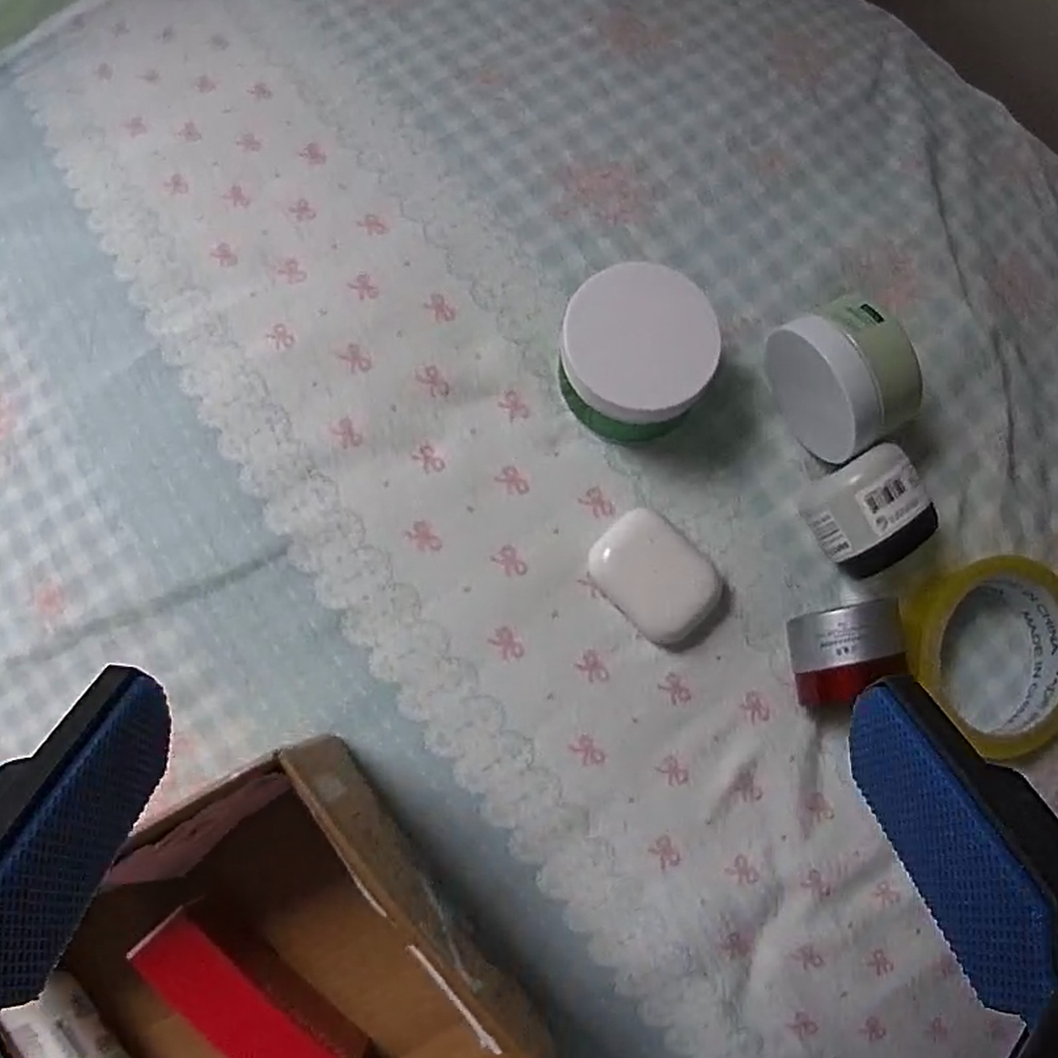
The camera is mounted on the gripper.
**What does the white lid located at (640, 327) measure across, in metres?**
0.068

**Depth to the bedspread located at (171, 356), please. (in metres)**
0.385

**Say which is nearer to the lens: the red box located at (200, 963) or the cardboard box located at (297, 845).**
red box

